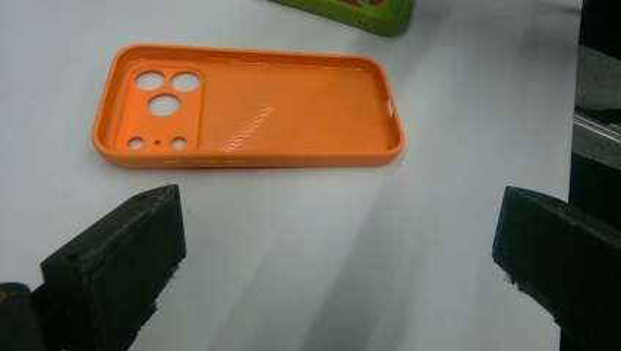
[request] What's the span of the orange phone case along its longest direction?
[a] 3.5 inches
[b] 6.2 inches
[reply] b
[request] How far is the orange phone case from where the picture was taken?
[a] 12.9 inches
[b] 7.2 inches
[reply] b
